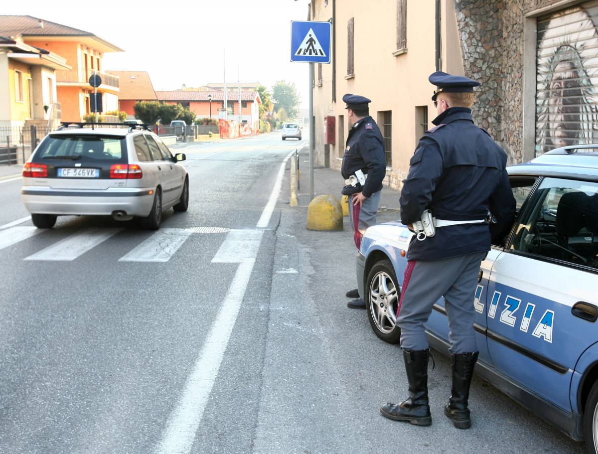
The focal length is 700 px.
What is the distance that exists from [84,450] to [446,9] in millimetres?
11293

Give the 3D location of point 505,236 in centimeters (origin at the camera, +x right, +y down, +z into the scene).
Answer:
(116, 6, 395)

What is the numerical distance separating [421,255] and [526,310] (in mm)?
612

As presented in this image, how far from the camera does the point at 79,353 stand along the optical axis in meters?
5.00

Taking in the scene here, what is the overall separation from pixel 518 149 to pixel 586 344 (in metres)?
9.25

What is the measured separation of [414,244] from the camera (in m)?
3.86

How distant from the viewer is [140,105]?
2707 inches

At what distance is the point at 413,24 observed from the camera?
15.0 meters

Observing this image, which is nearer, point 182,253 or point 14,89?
point 182,253

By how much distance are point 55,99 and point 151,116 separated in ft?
69.2

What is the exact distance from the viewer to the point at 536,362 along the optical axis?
3.45 metres

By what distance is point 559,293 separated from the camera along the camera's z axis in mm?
3283

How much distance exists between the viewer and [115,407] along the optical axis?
159 inches

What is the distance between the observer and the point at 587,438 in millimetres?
3129

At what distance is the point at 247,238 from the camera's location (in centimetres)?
999

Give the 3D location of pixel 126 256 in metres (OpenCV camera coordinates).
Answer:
(-2.11, 0.36, 8.56)

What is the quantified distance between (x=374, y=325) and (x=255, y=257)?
3.35 meters

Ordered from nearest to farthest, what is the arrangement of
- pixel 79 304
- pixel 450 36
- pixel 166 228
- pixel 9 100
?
pixel 79 304 < pixel 166 228 < pixel 450 36 < pixel 9 100

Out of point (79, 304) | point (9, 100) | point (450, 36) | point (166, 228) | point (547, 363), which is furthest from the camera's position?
point (9, 100)

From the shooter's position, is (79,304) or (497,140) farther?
(497,140)

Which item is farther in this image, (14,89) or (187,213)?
(14,89)

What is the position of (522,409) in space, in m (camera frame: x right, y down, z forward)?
(1.31, 1.07, 4.13)

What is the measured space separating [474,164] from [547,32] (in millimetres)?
8060
